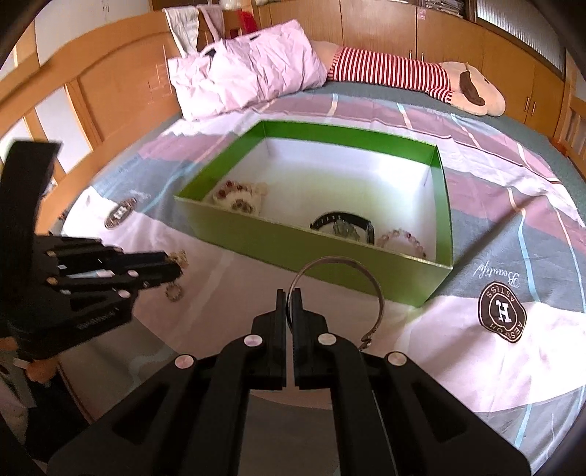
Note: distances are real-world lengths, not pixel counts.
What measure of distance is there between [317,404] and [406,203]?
0.869ft

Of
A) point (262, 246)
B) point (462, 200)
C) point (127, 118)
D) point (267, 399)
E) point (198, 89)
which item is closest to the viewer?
point (267, 399)

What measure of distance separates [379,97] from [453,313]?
728 mm

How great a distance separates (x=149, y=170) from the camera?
1.423 ft

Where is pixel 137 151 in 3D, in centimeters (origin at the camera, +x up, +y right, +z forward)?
(25.9, -44.9, 52.0)

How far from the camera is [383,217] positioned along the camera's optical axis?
268mm

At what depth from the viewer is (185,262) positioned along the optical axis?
18.6 centimetres

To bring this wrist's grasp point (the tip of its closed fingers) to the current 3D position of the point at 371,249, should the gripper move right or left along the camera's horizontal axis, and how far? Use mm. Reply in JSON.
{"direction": "right", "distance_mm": 59}

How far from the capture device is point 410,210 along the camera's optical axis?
0.888ft

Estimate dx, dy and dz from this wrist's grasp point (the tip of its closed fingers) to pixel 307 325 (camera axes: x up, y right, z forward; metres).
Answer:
(0.000, 0.007, -0.039)

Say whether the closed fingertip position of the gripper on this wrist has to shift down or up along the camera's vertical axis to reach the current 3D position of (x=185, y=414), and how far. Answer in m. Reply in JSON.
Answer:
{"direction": "down", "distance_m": 0.016}

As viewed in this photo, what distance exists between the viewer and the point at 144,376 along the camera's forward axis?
0.17m

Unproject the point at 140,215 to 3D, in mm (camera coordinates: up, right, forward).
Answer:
(41, -262, 334)

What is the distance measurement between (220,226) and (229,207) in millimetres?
39

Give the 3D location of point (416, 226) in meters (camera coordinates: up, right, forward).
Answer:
(0.016, 0.161, 0.252)

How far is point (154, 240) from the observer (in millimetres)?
290

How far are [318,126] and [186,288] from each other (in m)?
0.28

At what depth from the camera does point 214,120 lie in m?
0.57

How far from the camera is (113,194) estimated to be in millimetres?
401

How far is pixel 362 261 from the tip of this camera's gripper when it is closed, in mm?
74

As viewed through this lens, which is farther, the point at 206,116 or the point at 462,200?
the point at 206,116

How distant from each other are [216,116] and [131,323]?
2.044 feet

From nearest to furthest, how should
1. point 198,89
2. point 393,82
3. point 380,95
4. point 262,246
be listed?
point 262,246 < point 198,89 < point 380,95 < point 393,82

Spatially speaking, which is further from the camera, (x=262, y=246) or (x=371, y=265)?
(x=262, y=246)

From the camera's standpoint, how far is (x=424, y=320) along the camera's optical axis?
0.589 ft

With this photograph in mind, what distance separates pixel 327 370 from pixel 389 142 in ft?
1.00
